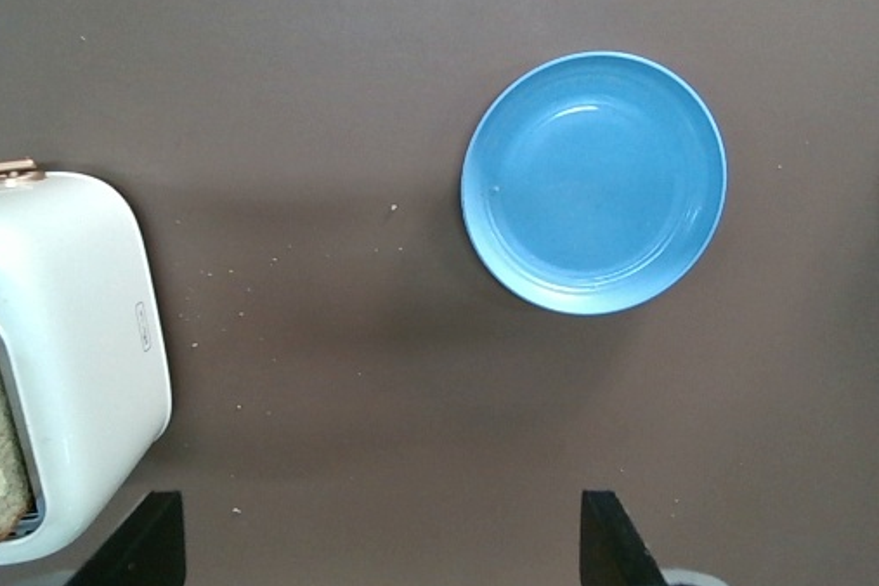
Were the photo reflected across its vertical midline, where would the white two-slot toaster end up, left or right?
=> right
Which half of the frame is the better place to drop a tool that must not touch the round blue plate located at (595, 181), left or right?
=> left
